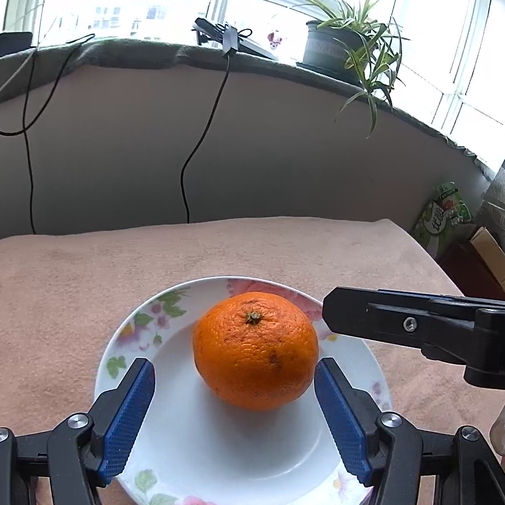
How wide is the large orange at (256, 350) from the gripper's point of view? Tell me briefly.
Around 68 mm, I'd say.

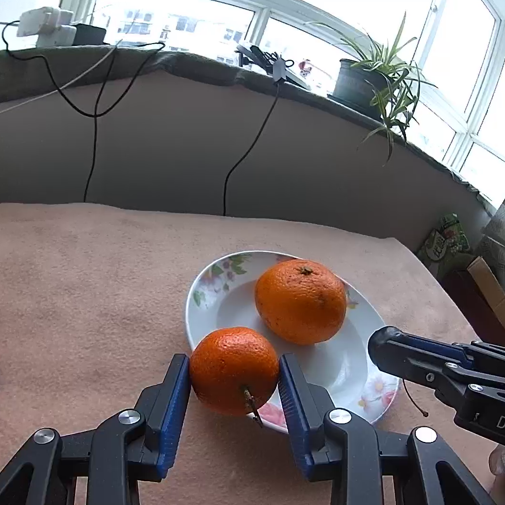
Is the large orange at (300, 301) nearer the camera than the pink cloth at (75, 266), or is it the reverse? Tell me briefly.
It's the large orange.

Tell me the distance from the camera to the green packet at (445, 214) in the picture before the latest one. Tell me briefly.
Roughly 632 mm from the viewpoint.

